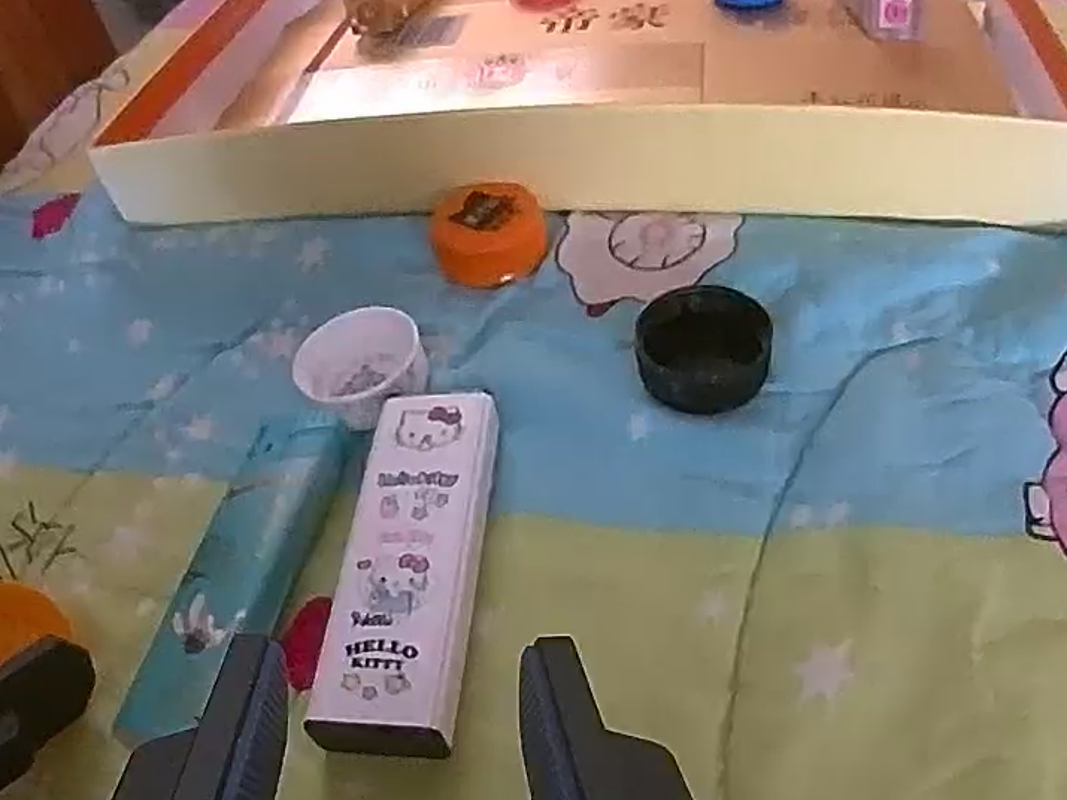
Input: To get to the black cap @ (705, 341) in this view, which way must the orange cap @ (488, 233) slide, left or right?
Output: Right.
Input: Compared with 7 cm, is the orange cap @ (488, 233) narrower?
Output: Yes.
